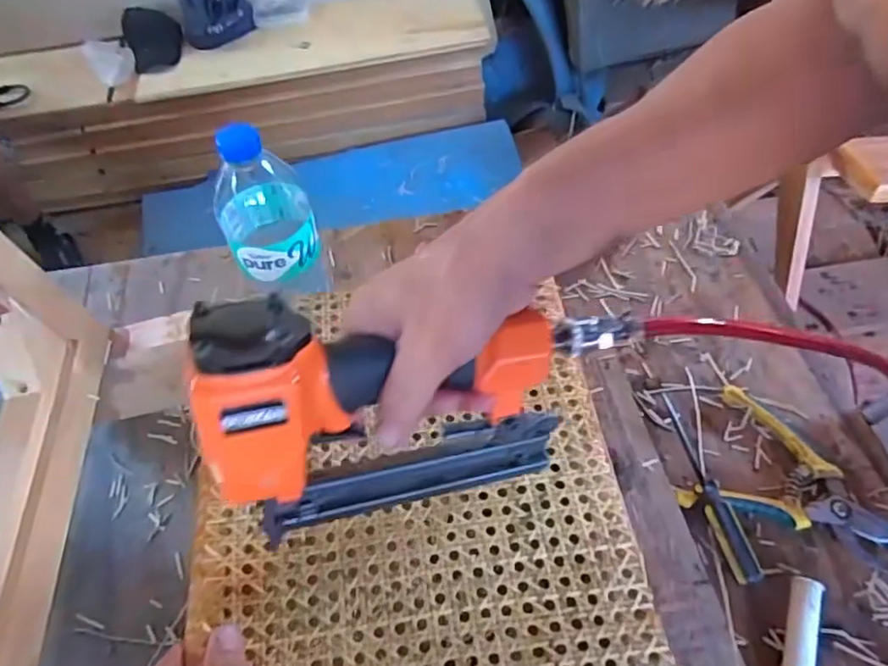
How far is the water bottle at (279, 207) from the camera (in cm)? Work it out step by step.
Endpoints: (224, 125), (303, 293)
Physical span ≈ 15.2 cm
Apparent span = √((303 - 224)² + (293 - 125)²) = 186 px
Focal length ≈ 620 px
Distance = focal length · physical span / apparent span = 620 · 15.2 / 186 = 50.7 cm
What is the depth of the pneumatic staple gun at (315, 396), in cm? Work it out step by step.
Endpoints: (193, 419), (559, 421)
Physical span ≈ 21.0 cm
Apparent span = √((559 - 193)² + (421 - 419)²) = 366 px
Distance = focal length · physical span / apparent span = 620 · 21.0 / 366 = 35.6 cm
